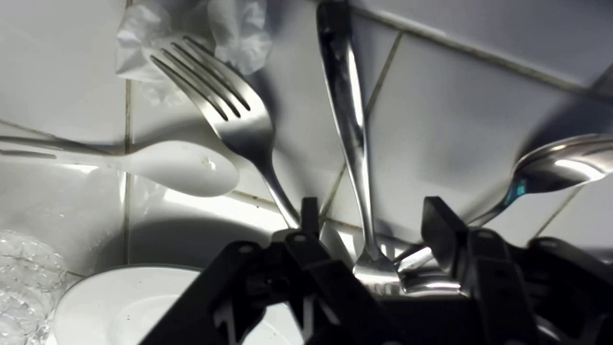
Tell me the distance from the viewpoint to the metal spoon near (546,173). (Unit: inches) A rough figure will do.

6 in

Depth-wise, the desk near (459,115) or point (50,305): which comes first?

the desk near (459,115)

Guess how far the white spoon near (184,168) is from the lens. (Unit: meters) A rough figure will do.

0.18 m

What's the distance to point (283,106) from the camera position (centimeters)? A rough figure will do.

16 cm

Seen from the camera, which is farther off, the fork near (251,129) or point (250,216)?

point (250,216)

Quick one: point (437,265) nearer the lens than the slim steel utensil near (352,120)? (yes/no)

no

